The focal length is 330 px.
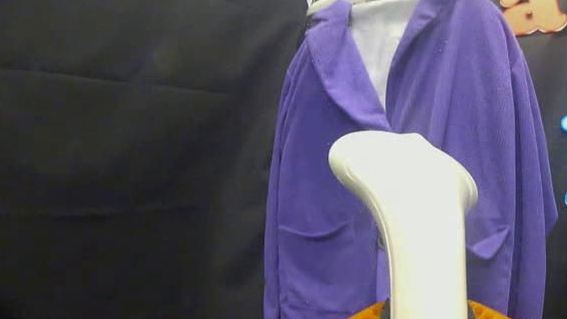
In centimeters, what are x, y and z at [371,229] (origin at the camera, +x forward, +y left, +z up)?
(35.6, -9.7, -9.3)

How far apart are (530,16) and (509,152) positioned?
2.832 feet

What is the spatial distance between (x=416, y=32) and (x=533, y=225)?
0.972 ft

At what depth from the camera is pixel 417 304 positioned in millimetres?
100

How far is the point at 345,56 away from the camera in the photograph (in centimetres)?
43.3

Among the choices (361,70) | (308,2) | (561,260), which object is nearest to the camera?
(361,70)

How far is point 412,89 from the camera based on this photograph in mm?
353

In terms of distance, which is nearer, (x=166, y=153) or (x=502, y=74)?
(x=502, y=74)

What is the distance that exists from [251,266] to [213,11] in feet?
3.171

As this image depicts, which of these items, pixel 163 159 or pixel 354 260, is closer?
pixel 354 260

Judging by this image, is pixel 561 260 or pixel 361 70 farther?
pixel 561 260

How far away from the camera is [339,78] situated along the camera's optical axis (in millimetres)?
419

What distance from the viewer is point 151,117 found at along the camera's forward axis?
88.6 cm

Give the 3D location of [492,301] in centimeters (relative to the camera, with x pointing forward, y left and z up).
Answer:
(25.9, -20.1, -17.7)

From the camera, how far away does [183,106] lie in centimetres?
96.2

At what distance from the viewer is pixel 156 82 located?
896 mm

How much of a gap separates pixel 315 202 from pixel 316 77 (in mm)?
197

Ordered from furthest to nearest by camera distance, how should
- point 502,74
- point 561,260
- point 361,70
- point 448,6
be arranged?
point 561,260 > point 361,70 > point 448,6 > point 502,74

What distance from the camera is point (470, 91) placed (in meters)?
0.310

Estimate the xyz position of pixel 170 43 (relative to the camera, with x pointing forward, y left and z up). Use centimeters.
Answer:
(92.8, 39.2, 39.0)

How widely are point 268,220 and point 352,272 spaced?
164 mm

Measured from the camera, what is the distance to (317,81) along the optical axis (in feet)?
1.478

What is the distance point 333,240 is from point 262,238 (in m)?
0.685
